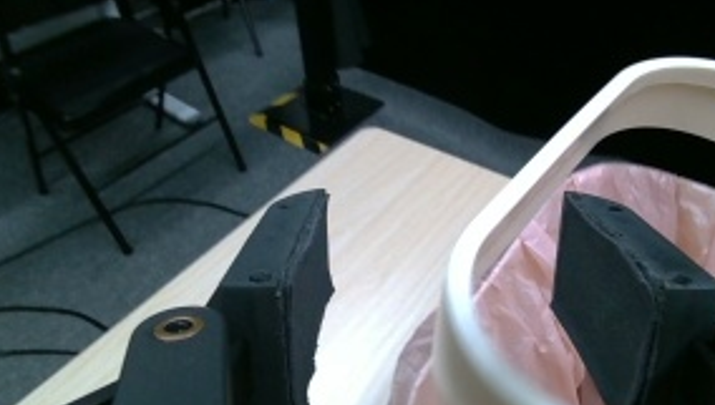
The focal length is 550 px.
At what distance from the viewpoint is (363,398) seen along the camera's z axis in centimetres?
47.9

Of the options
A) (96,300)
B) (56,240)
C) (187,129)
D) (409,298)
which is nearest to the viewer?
(409,298)

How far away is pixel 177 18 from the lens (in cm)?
153.7

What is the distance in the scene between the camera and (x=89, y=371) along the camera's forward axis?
527 mm

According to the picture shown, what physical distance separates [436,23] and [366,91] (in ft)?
1.543

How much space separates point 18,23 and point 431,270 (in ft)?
3.480

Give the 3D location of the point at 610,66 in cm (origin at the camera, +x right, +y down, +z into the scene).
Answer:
(58.8, -31.6, 122.8)

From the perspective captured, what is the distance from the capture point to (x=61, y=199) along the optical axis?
172.4cm

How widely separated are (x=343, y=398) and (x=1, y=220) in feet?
5.192

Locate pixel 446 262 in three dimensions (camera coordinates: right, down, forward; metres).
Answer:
(0.098, 0.066, 0.588)

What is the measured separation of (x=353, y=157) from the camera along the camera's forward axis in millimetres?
739

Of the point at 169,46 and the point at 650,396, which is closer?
the point at 650,396

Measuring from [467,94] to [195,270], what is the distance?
3.852ft

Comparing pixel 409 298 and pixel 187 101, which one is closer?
pixel 409 298

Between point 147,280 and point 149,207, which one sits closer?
point 147,280

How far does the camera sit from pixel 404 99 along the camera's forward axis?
185.2 cm

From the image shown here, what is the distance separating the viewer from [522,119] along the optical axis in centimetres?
151.1

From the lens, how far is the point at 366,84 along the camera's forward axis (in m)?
1.945

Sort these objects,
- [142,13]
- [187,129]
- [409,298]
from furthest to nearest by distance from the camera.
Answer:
[142,13] → [187,129] → [409,298]

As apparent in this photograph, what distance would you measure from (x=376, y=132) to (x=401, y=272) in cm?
26.3

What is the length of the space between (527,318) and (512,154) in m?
1.458

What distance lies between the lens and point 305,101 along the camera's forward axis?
1902 millimetres

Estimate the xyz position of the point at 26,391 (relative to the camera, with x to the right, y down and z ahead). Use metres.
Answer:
(-0.730, 0.419, 1.252)
